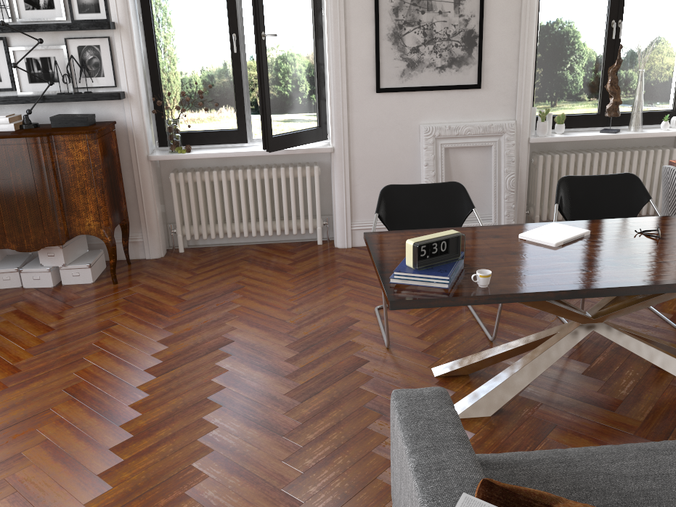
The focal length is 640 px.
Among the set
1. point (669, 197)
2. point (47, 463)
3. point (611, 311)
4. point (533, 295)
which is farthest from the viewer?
point (669, 197)

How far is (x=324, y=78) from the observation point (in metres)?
5.55

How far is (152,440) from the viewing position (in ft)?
10.1

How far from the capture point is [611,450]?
2.25 metres

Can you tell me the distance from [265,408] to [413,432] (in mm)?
1504

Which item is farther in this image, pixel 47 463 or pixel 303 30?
pixel 303 30

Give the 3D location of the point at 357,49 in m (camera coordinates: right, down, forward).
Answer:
(0.16, -1.66, 5.26)

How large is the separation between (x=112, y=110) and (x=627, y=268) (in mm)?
4139

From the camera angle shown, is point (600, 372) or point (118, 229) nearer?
point (600, 372)

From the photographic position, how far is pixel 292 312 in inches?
175

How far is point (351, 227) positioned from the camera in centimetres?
572

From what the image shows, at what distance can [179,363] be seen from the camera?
3800 mm

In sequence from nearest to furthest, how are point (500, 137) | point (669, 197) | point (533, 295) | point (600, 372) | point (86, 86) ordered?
point (533, 295)
point (600, 372)
point (669, 197)
point (86, 86)
point (500, 137)

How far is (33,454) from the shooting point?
3002mm

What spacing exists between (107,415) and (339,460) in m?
1.27

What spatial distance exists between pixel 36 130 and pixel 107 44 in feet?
2.90

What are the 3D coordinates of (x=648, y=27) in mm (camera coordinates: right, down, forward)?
(2722, -1974, 5635)

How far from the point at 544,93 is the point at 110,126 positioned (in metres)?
3.72

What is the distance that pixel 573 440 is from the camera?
2.94 metres

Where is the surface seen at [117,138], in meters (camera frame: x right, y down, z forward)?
(-1.82, -0.95, 5.35)

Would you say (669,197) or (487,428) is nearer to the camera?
(487,428)

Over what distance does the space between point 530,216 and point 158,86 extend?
354cm

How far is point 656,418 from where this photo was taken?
308 cm
